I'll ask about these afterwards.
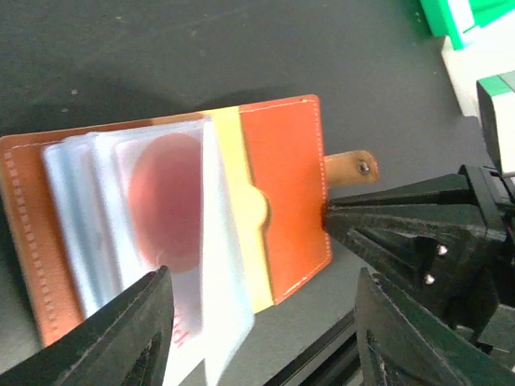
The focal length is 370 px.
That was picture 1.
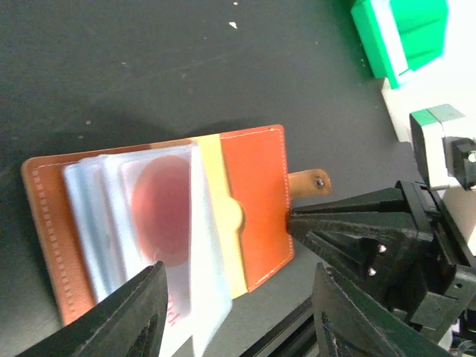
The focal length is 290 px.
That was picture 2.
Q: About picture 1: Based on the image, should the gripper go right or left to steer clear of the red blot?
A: Right.
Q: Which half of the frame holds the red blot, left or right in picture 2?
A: Left.
